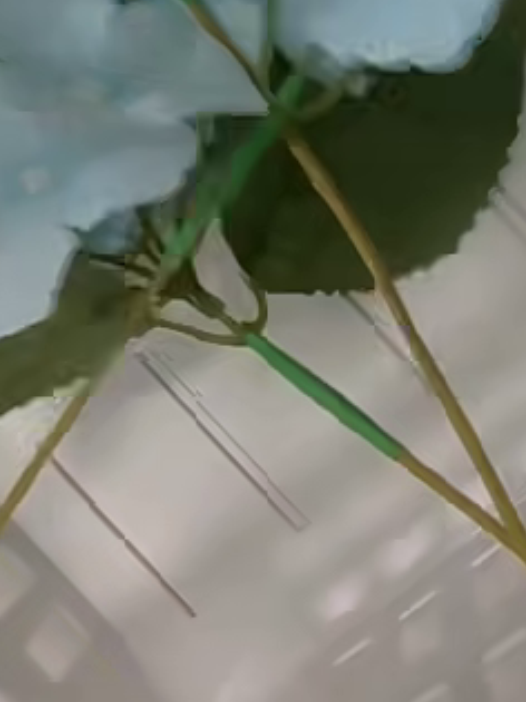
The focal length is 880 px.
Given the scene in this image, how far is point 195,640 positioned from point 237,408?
78mm

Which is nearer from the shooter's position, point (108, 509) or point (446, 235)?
point (446, 235)

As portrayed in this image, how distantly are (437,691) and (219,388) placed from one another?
0.100 m

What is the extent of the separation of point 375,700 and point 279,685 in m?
0.043

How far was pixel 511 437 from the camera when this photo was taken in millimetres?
254

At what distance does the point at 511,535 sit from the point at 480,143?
4.27 inches

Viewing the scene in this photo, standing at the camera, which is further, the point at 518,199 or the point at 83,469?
the point at 83,469

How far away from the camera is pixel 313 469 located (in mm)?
268

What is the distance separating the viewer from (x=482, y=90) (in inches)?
8.98

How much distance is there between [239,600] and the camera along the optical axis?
282mm

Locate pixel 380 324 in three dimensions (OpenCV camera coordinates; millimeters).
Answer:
(33, -8, 253)

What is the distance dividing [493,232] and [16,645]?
0.182m

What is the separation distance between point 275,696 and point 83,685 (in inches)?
2.30

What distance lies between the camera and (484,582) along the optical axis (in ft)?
0.817

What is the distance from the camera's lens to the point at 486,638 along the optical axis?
22.9 cm

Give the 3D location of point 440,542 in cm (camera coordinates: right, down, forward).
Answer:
(5.1, 5.5, 26.3)

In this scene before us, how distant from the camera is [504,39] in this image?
22.4 centimetres

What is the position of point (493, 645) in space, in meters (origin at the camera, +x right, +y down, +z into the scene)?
(0.056, 0.071, 0.224)

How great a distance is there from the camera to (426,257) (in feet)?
0.797

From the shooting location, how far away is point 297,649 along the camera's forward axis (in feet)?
0.916
